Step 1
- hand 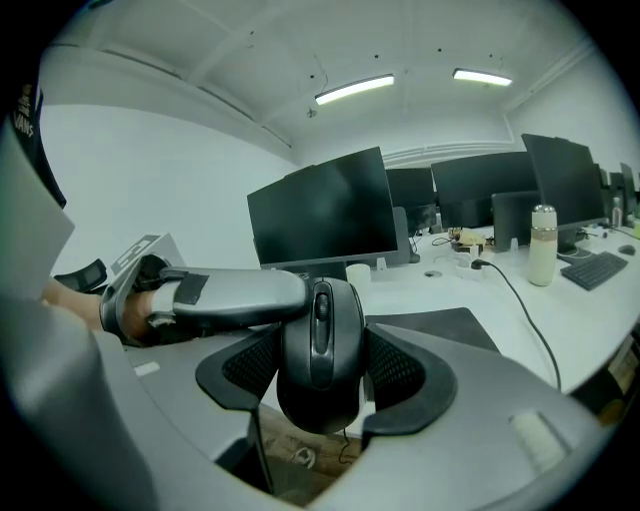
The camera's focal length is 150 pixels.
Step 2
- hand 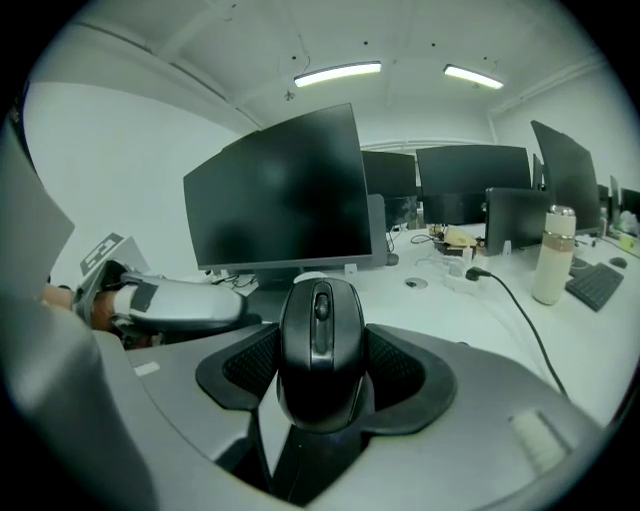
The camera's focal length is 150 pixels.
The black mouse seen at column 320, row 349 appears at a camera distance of 8.6 centimeters.
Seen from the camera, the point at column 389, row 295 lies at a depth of 35.1 centimeters.
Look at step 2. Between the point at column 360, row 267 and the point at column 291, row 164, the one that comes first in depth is the point at column 291, row 164.
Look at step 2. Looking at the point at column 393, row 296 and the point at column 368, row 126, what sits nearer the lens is the point at column 393, row 296.
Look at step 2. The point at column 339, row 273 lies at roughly 51.5 centimeters from the camera.
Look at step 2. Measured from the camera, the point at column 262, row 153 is 27.6 centimeters away.
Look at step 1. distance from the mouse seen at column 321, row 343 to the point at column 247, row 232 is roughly 201.0 centimeters
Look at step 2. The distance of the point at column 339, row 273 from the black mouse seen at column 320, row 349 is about 43.4 centimeters.
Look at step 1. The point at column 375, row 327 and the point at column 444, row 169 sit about 94.1 centimeters from each other.
